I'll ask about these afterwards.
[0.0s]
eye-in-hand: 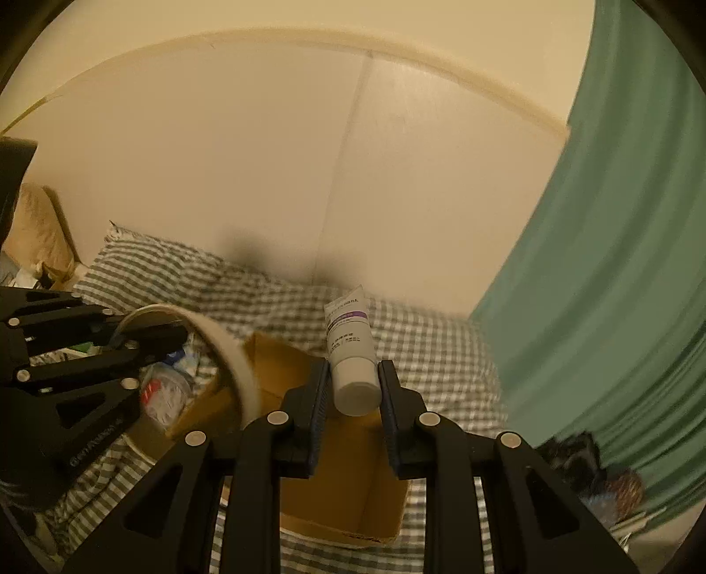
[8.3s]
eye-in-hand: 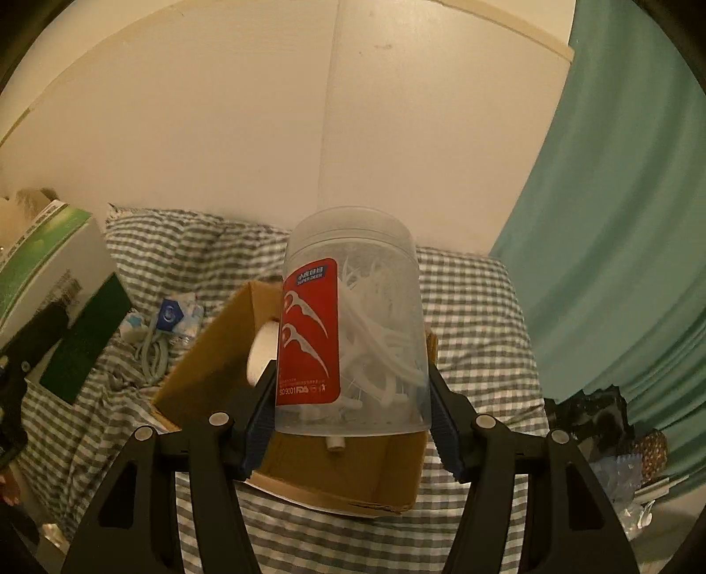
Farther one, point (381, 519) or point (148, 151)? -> point (148, 151)
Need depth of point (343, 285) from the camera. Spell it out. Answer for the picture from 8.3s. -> nine centimetres
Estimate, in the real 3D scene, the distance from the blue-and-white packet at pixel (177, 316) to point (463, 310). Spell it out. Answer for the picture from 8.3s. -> forty-two centimetres
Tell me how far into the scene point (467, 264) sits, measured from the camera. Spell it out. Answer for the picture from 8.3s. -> forty-two centimetres
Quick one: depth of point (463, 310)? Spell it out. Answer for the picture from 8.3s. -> thirty-seven centimetres
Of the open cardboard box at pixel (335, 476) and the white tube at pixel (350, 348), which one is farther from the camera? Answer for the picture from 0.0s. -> the open cardboard box
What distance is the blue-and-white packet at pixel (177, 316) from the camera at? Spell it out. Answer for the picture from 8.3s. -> thirty-four centimetres
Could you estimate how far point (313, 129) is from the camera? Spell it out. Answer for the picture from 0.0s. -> thirty-three centimetres
